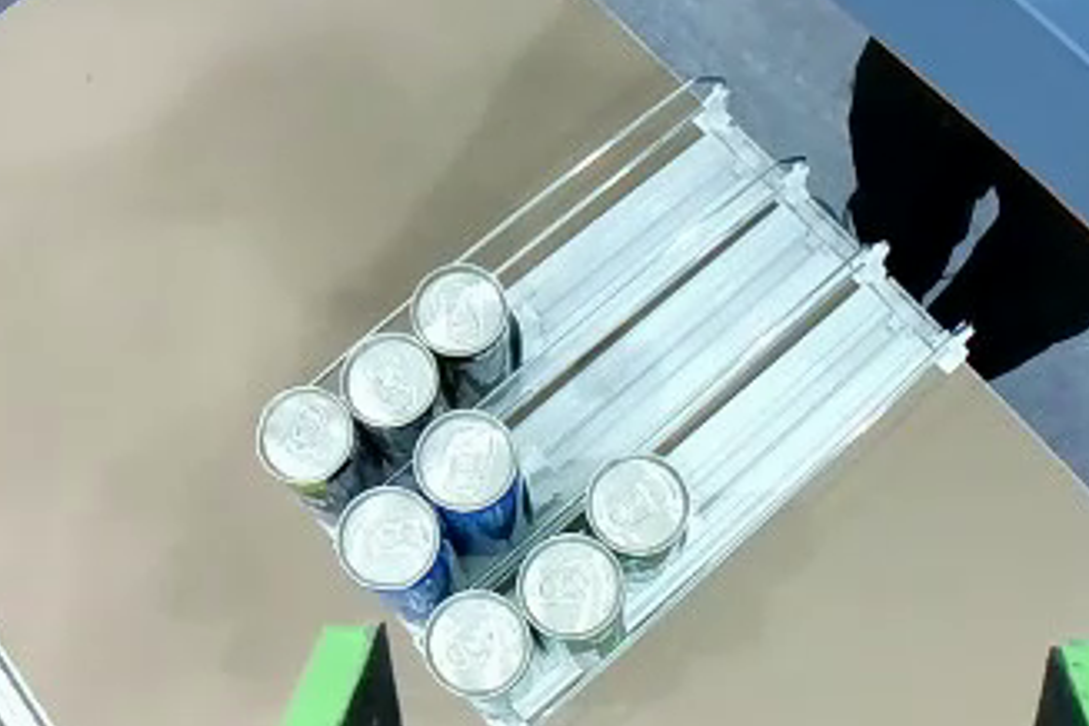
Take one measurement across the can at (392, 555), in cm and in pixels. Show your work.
True size ≈ 5.0 cm
Opposite edges: (363, 585), (434, 514)
Size in the image = √((434 - 363)² + (585 - 514)²) = 100 px
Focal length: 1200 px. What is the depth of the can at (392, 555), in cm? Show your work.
Distance from the camera = focal length × true size / size in the image = 1200 × 5.0 / 100 = 60.0 cm
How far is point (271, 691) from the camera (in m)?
0.668
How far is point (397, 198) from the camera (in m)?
0.781
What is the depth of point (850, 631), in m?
0.706
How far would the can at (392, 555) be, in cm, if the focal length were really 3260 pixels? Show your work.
Distance from the camera = focal length × true size / size in the image = 3260 × 5.0 / 100 = 163.0 cm
